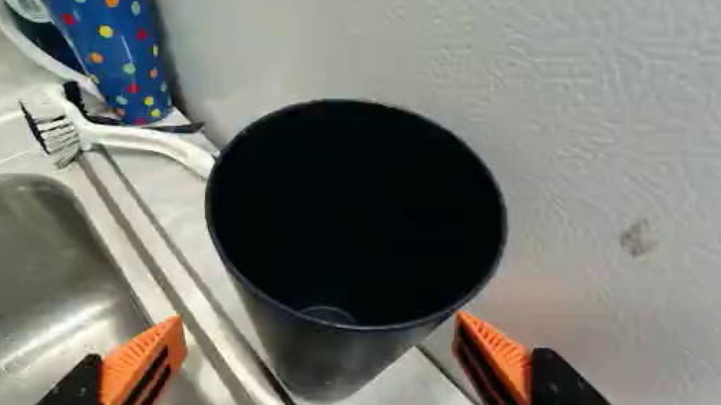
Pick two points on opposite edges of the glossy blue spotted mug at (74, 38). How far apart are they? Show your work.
Physical span ~ 12.3 cm
Edges: (26, 52), (152, 17)
Span in the image = sqrt((152 - 26)**2 + (52 - 17)**2) = 131 px
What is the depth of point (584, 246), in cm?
11.9
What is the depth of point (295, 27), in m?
0.183
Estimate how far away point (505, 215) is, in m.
0.098
